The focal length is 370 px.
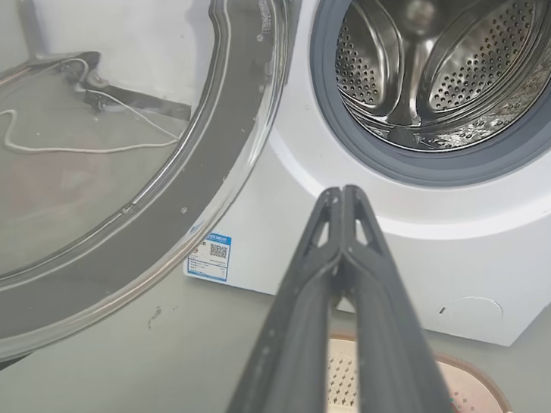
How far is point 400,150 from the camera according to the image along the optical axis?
1.663ft

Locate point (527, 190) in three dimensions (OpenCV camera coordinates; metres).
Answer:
(0.347, -0.019, 0.464)

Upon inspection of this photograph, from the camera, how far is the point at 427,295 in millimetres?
607

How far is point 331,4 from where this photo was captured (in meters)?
0.393

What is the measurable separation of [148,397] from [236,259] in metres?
0.222

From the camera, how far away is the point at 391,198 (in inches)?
20.62

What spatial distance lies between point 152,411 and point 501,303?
1.810 ft

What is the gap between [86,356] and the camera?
621 mm

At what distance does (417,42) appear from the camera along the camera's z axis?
0.732m

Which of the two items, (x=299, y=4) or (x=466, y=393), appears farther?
(x=466, y=393)

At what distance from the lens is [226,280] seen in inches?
27.23

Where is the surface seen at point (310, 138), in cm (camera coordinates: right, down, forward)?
(4.6, -9.2, 50.0)

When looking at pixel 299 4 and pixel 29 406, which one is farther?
pixel 29 406

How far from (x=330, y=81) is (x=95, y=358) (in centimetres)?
52.5

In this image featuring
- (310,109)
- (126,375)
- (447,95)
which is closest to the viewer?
(310,109)

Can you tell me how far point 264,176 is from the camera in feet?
1.739

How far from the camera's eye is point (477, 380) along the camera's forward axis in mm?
470

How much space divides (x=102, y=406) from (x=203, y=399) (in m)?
0.130

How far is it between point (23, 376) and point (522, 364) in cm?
81.4

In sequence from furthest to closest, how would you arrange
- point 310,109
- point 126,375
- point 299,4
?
point 126,375, point 310,109, point 299,4

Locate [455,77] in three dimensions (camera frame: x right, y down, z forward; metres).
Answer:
(0.385, -0.278, 0.735)

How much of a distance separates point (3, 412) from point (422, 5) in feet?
3.059
